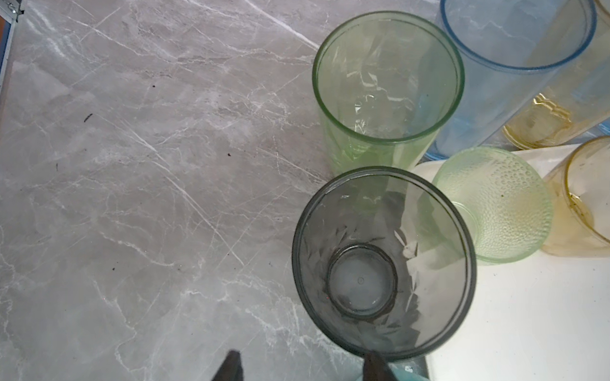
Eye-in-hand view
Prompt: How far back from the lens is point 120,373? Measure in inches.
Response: 10.9

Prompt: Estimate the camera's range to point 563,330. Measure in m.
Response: 0.254

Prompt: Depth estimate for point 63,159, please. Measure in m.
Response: 0.348

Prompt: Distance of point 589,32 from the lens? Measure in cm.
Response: 17.6

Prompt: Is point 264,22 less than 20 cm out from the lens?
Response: nope

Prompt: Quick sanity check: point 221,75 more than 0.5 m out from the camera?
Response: nope

